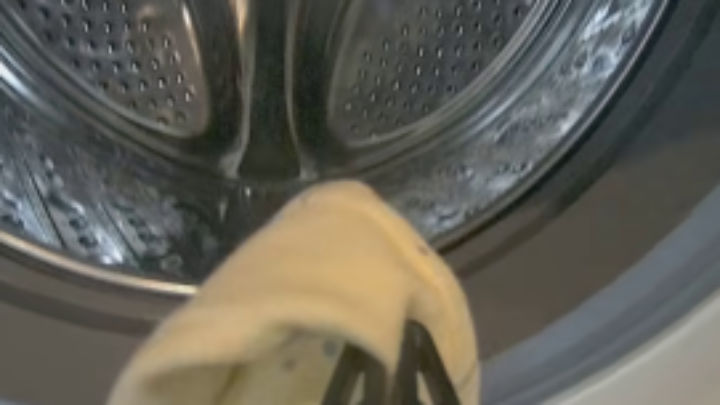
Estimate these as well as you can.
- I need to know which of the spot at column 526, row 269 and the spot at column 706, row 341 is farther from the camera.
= spot at column 526, row 269
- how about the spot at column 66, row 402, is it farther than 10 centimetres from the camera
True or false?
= true
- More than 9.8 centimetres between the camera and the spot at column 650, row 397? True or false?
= true
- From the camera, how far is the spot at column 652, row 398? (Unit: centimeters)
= 15.8
